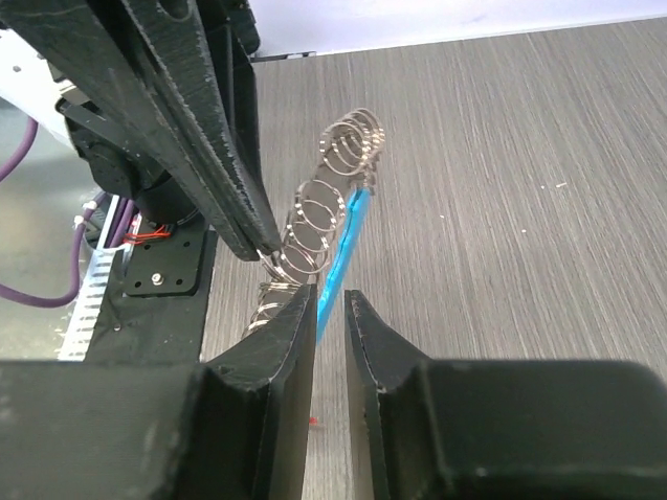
please estimate depth for the spot at pixel (x=468, y=240)
36.6cm

I'd like the distance from the camera to the spot at pixel (x=503, y=444).
3.1cm

What distance separates the spot at pixel (x=419, y=45) from the camera?
51.5cm

Compared with the spot at pixel (x=170, y=240), is the spot at pixel (x=362, y=377) closer to the camera?
yes

Is the camera more than 7cm away from the spot at pixel (x=232, y=228)?
yes

Report the depth value at the spot at pixel (x=157, y=127).
11.5cm

Quick check: how far is the spot at pixel (x=362, y=377) from the spot at pixel (x=157, y=127)?
9.0cm

